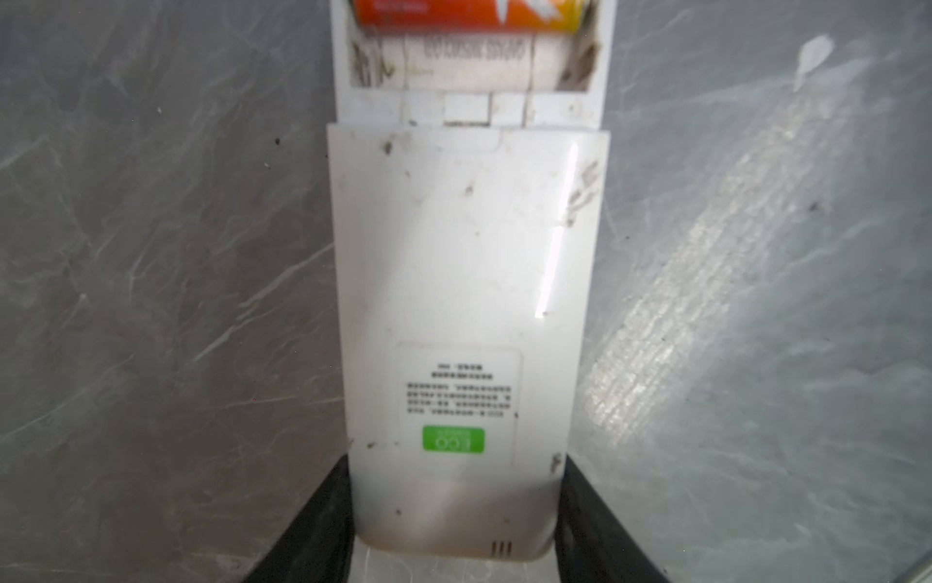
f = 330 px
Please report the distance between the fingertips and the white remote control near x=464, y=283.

Approximately 5.7 cm.

